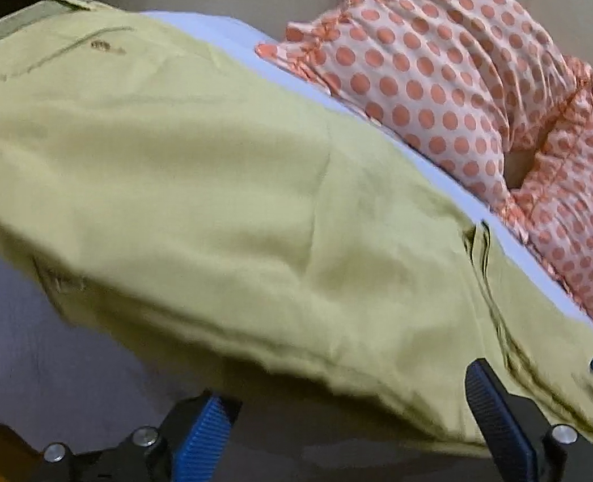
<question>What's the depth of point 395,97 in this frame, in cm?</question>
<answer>Roughly 44.9 centimetres from the viewpoint.</answer>
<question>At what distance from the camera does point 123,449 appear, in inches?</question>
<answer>It's 2.5 inches away.</answer>
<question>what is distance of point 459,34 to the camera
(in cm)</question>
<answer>Depth: 45.0 centimetres.</answer>
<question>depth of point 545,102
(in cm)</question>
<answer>51.1 centimetres, roughly.</answer>
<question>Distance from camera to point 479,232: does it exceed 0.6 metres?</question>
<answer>No.</answer>
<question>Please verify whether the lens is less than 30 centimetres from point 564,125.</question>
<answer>No.</answer>
